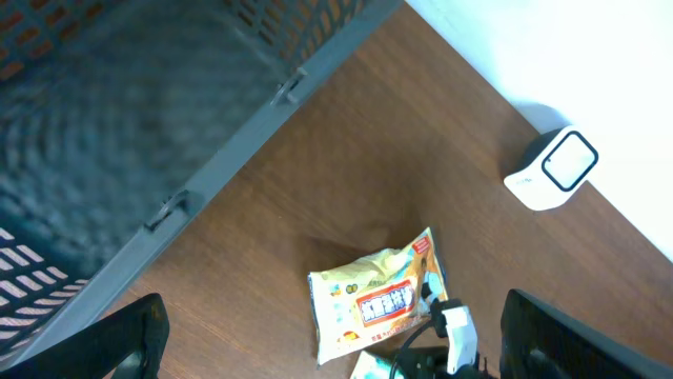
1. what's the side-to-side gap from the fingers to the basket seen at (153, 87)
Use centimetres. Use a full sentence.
The off-center distance of the basket from the gripper centerline is 23.3cm to the left.
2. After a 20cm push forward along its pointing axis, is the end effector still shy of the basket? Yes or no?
Yes
